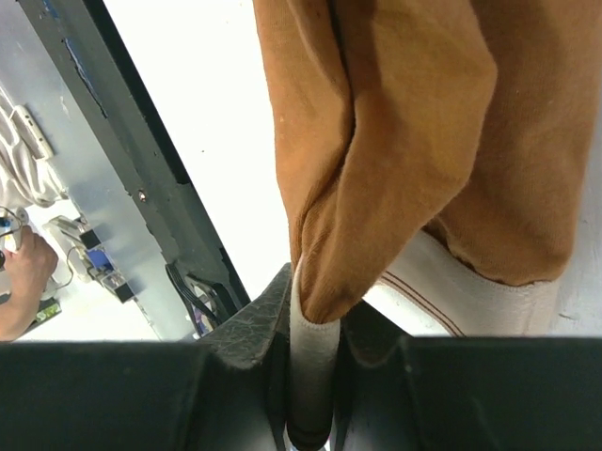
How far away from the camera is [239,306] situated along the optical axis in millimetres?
347

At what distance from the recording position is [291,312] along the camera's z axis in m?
0.092

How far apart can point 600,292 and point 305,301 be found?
79 millimetres

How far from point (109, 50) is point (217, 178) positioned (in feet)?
0.391

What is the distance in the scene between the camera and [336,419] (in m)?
0.095

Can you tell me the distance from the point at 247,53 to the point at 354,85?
89mm

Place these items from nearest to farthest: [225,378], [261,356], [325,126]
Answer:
[225,378], [261,356], [325,126]

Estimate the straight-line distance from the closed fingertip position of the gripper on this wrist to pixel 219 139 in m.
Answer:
0.102

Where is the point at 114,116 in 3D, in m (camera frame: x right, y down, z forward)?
(-0.145, -0.085, 0.322)

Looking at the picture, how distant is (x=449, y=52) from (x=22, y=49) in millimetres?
495

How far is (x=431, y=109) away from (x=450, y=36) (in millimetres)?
14

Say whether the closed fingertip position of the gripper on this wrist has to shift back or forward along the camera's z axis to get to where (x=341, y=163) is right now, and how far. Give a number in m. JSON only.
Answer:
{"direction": "back", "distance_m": 0.060}

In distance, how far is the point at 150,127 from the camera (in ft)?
0.949

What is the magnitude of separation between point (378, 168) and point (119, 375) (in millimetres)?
65

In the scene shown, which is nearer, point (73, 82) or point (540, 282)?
point (540, 282)

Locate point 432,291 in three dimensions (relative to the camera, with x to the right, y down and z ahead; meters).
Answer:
(0.040, 0.020, 0.122)

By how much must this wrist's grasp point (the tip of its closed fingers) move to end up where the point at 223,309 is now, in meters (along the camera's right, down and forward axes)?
(-0.073, 0.058, 0.225)

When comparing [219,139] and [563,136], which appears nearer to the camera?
[563,136]

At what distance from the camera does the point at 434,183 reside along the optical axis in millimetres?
84

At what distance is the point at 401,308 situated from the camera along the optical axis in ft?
0.552

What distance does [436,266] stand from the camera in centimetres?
11.7

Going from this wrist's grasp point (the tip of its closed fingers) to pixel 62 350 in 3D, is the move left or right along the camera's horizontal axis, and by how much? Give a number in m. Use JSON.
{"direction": "left", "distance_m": 0.023}

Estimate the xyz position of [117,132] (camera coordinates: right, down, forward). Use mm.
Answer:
(-149, -75, 336)

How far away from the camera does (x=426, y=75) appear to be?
8.1 centimetres

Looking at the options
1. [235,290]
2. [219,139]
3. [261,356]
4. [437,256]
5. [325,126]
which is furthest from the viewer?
[235,290]

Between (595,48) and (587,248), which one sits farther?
(587,248)

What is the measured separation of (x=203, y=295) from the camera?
1.285 feet
